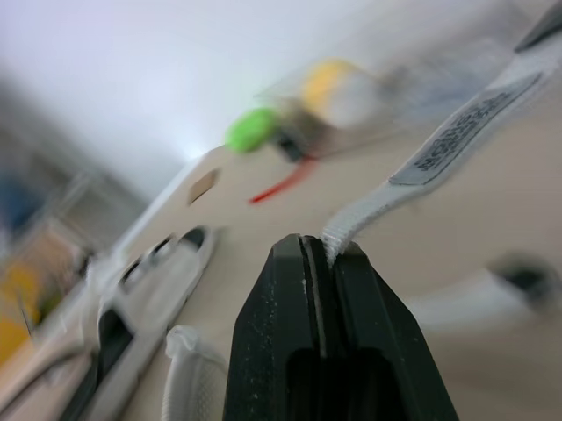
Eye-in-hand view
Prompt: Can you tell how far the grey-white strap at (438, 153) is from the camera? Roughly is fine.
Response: 9 centimeters

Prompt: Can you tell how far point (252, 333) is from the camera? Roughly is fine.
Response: 6 centimeters

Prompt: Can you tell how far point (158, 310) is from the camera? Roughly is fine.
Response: 34 centimeters

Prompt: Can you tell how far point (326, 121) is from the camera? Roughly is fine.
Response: 38 centimeters

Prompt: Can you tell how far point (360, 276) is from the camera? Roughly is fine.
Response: 7 centimeters

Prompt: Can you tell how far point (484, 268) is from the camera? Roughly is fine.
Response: 16 centimeters

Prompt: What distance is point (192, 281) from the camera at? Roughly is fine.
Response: 37 centimeters

